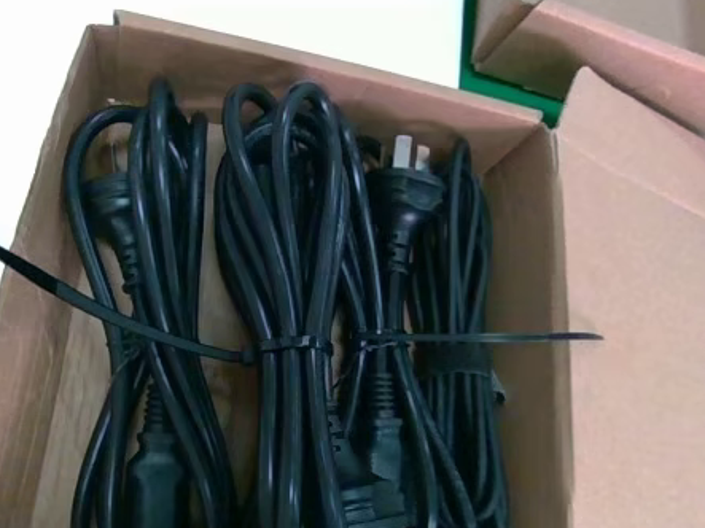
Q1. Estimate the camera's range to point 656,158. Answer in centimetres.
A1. 32.0 centimetres from the camera.

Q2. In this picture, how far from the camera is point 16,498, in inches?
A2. Depth: 7.7 inches.

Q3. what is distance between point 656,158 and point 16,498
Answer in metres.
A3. I get 0.316 metres.

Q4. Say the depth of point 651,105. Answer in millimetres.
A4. Looks like 346 millimetres.

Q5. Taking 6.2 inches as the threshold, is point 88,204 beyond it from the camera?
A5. Yes

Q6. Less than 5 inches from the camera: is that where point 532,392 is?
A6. No

